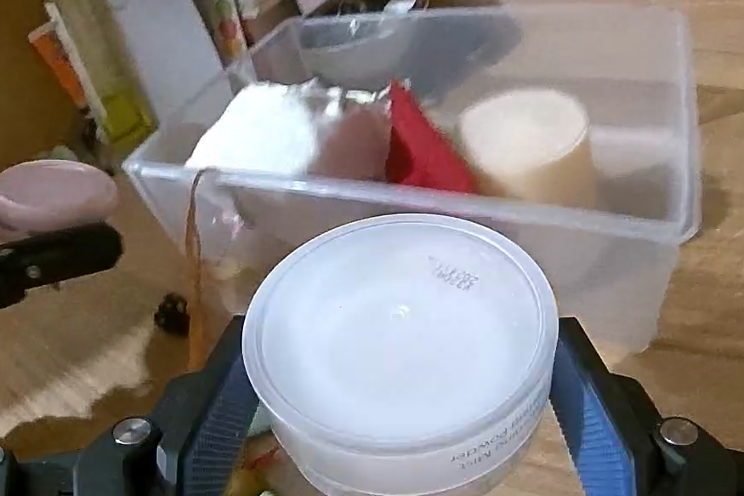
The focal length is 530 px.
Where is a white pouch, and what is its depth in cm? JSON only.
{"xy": [266, 134], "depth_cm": 22.4}
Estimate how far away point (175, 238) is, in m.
0.282
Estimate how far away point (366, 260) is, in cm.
11.7
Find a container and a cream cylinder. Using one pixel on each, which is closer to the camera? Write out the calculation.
Container: at (683, 160), depth ≈ 16.0 cm
Cream cylinder: at (530, 143), depth ≈ 18.9 cm
Compare the depths: 16.0 < 18.9
Answer: container
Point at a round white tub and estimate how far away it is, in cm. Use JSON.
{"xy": [402, 339], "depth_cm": 9.9}
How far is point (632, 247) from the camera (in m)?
0.148
